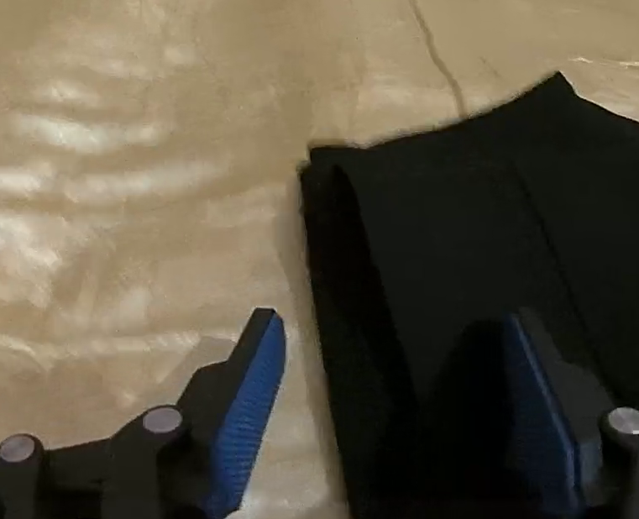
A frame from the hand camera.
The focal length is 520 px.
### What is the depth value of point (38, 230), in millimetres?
Roughly 177 millimetres.

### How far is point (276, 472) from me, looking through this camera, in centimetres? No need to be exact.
Somewhere near 13 centimetres.

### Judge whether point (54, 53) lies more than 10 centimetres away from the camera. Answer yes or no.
Yes

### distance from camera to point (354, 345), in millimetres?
145 millimetres, roughly.

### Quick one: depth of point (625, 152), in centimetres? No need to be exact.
Around 17 centimetres.

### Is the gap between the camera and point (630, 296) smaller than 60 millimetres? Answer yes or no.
No

